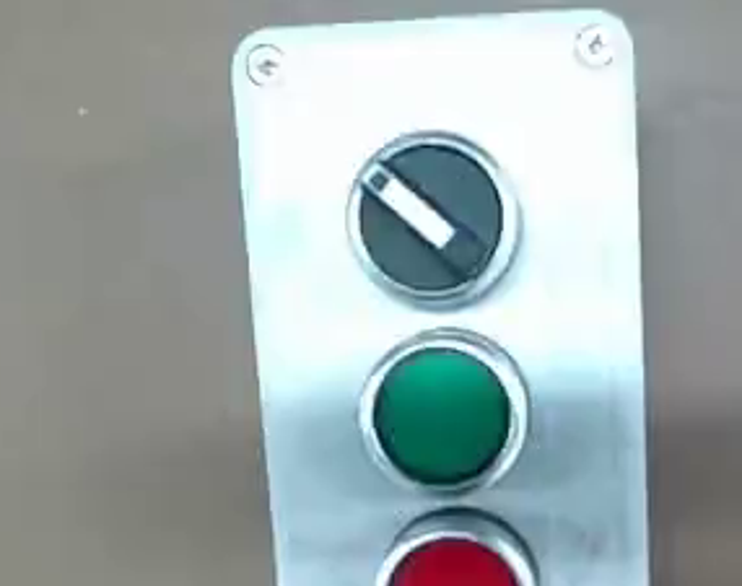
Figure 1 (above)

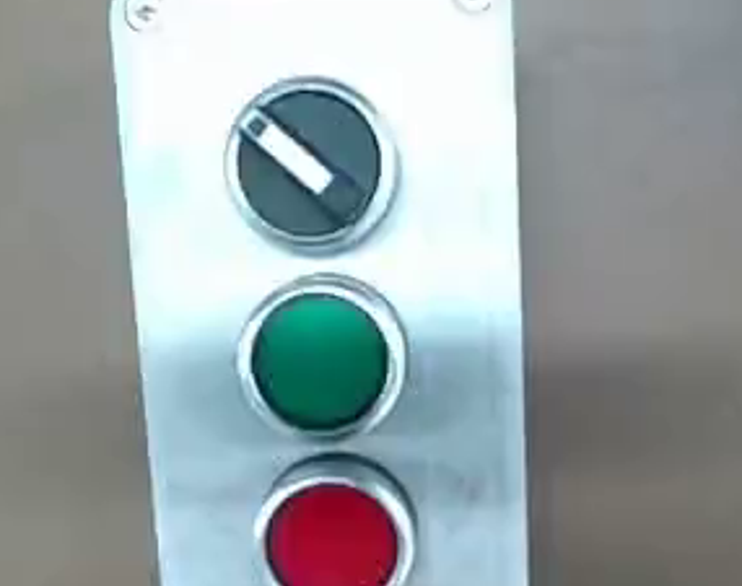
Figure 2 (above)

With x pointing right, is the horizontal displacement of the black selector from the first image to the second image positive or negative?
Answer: negative
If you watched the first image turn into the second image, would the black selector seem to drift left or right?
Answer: left
